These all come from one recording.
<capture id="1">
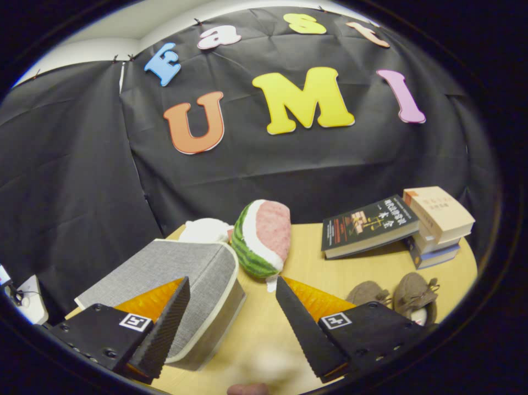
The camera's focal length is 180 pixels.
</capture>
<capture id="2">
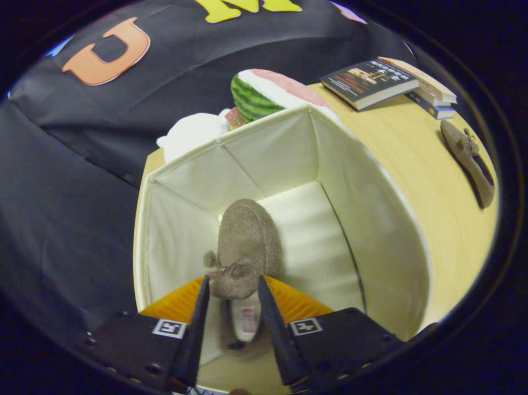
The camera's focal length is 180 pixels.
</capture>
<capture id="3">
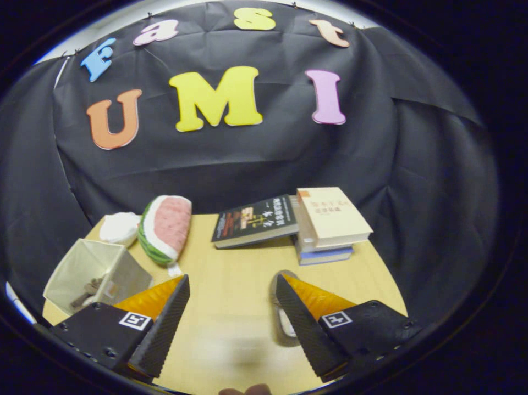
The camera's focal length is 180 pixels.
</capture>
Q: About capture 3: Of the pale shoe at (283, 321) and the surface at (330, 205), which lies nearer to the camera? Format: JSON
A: {"value": "pale shoe at (283, 321)"}
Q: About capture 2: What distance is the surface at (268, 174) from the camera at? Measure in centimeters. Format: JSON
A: {"value_cm": 22.8}
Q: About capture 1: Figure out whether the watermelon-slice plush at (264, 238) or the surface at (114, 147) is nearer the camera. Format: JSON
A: {"value": "watermelon-slice plush at (264, 238)"}
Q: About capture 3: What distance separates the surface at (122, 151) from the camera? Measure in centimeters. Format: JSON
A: {"value_cm": 59.8}
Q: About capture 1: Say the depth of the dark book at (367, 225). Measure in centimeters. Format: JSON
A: {"value_cm": 41.0}
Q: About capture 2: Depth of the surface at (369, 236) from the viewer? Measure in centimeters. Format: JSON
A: {"value_cm": 13.6}
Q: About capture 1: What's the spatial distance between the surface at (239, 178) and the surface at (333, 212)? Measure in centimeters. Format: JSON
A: {"value_cm": 43.8}
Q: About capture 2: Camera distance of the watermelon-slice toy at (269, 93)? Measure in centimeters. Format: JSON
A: {"value_cm": 24.1}
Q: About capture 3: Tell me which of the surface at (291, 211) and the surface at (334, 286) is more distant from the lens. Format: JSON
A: {"value": "surface at (291, 211)"}
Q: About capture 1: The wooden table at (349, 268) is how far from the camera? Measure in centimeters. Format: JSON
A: {"value_cm": 36.5}
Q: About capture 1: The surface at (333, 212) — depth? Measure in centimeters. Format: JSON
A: {"value_cm": 71.4}
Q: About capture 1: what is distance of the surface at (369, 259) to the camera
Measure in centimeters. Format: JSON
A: {"value_cm": 37.9}
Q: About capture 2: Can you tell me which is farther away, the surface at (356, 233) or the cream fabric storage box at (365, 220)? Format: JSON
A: {"value": "surface at (356, 233)"}
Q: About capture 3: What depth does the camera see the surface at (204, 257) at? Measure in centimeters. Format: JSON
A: {"value_cm": 49.7}
